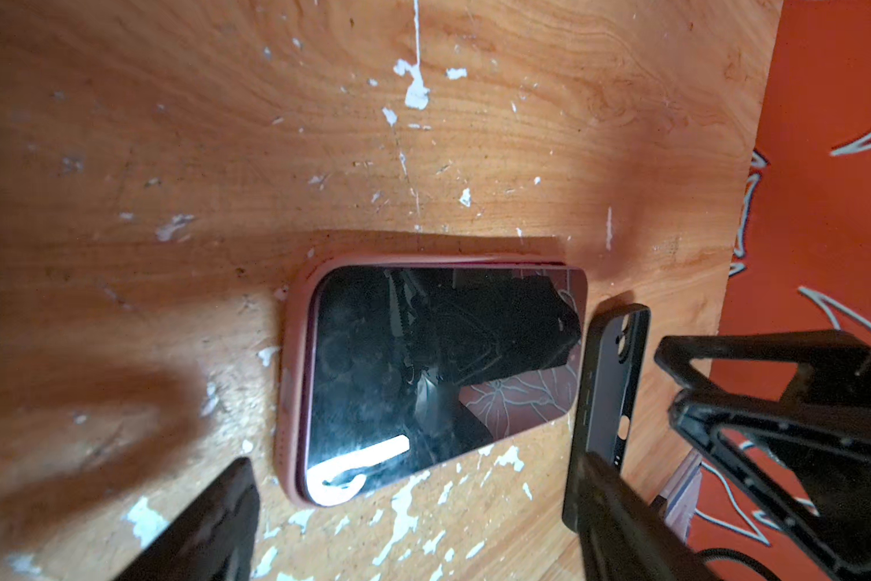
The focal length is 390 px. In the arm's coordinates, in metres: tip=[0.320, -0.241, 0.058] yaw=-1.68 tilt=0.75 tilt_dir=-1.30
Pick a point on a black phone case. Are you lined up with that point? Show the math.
Black phone case: at (611, 368)
Where the gripper would land if lowered vertically: (337, 416)
Gap right in the picture ~ 0.222 m
Gap up in the picture ~ -0.062 m (measured in the arm's xy plane; from this camera angle, the point appears above the landing spot)
Picture right, in the arm's axes = (cos(yaw), sin(yaw)) = (cos(-1.68), sin(-1.68)) = (-0.109, -0.994)
Picture up, in the arm's axes = (-sin(yaw), cos(yaw)) = (0.994, -0.109)
Move = gap right * picture right + gap up * picture up = 0.222 * (-0.109, -0.994) + (-0.062) * (0.994, -0.109) = (-0.086, -0.214) m
New position = tip + move = (0.320, -0.241) + (-0.086, -0.214) = (0.234, -0.455) m
Distance to move = sqrt((-0.086)**2 + (-0.214)**2) = 0.231 m
Lined up (within 0.02 m)? 0.231 >= 0.02, so no
